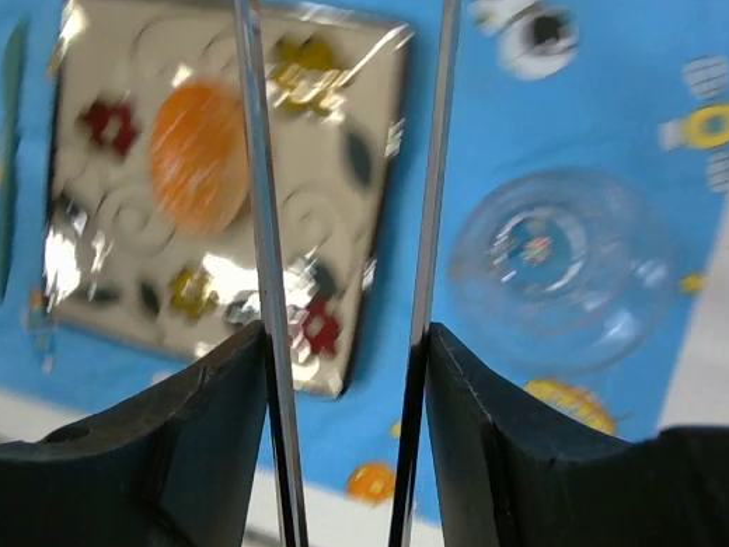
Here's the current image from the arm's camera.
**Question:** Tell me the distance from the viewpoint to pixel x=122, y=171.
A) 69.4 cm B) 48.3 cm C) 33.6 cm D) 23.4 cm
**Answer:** C

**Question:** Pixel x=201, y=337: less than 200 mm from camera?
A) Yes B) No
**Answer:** B

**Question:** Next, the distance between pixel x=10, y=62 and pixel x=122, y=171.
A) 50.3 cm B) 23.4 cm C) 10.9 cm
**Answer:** C

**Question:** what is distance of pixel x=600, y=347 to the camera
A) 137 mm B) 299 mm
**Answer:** B

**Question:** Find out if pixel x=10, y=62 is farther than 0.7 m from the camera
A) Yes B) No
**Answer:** B

